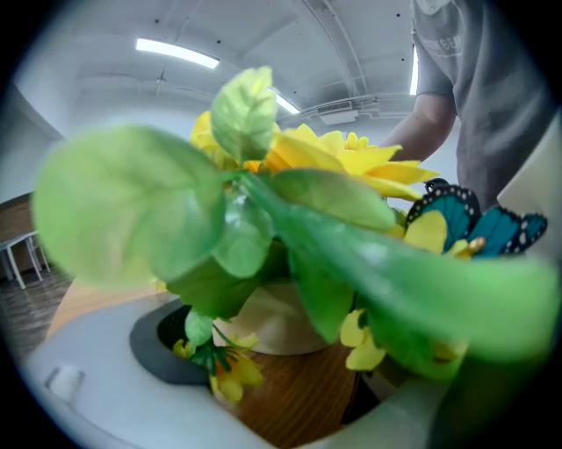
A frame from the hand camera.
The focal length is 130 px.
the spot at (367,126) observed depth = 2.84 metres
farther one between the spot at (380,127) and the spot at (178,117) = the spot at (380,127)
depth to the spot at (176,119) = 1.95 metres
the spot at (194,113) camera distance = 2.19 metres
nearer of the spot at (344,113) and the spot at (320,134) = the spot at (344,113)
3D distance between the spot at (194,113) and the spot at (178,117) = 0.39 metres
